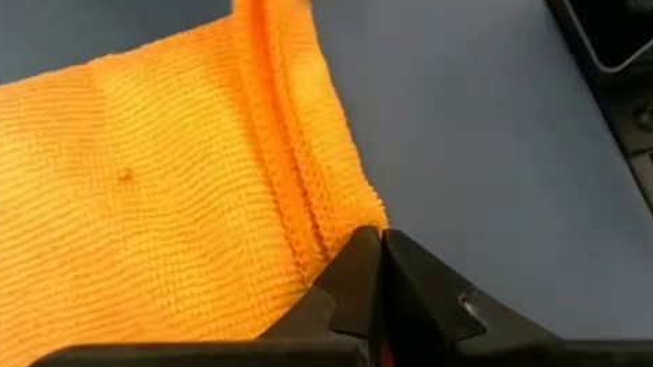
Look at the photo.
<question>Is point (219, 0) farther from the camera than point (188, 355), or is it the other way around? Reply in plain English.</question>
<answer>Point (219, 0) is more distant.</answer>
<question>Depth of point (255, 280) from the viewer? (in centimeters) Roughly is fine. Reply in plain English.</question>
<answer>Around 11 centimeters.</answer>
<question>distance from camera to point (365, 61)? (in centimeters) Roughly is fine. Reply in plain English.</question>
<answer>14 centimeters or so.</answer>
